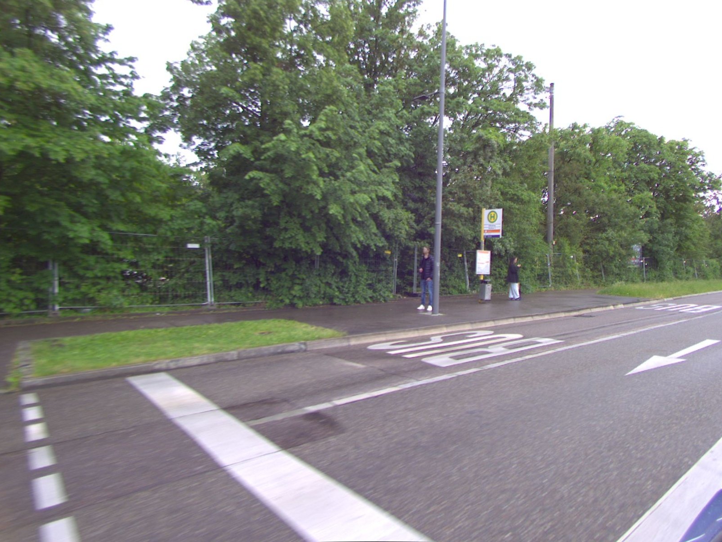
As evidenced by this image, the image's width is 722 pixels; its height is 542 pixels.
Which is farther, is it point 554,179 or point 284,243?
point 554,179

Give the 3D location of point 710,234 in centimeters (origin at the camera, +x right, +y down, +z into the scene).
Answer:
(3643, -367, 4549)

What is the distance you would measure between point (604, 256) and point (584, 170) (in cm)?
803

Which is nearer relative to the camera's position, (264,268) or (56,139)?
(56,139)

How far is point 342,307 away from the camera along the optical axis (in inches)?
576

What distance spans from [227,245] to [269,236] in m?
1.20

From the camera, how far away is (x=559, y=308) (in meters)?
14.6

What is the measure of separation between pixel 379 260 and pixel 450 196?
4.30 metres

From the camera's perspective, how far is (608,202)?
96.5 feet

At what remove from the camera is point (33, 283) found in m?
10.2

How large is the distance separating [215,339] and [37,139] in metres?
4.78

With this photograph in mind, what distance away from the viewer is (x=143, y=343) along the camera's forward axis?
26.0 feet

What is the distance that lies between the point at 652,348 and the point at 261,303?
986 cm

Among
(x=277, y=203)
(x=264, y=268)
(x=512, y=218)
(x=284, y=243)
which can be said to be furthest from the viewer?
(x=512, y=218)

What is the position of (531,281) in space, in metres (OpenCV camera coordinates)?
(8.62, 0.49, 22.35)

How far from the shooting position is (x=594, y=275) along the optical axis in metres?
28.0

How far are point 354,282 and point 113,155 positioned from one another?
8004mm

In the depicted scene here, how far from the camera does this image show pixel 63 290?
1039cm

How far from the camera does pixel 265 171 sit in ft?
40.6

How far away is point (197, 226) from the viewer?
13545 millimetres

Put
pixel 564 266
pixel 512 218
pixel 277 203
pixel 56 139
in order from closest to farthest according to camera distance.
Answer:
pixel 56 139 < pixel 277 203 < pixel 512 218 < pixel 564 266

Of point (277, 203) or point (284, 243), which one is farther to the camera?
point (277, 203)

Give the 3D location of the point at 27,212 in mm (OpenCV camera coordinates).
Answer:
(-7117, -1204, 9791)
